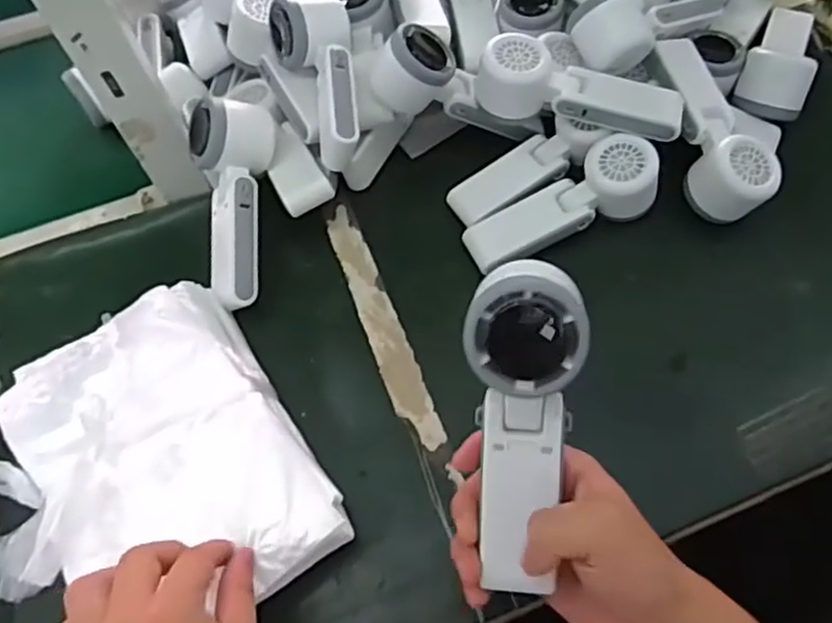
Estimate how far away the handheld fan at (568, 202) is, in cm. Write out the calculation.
Edge pixels: (468, 253), (659, 157)
Physical size ≈ 17.6 cm
Apparent size = √((659 - 468)² + (253 - 157)²) = 214 px
Focal length ≈ 680 px
Depth = focal length × physical size / apparent size = 680 × 17.6 / 214 = 55.9 cm
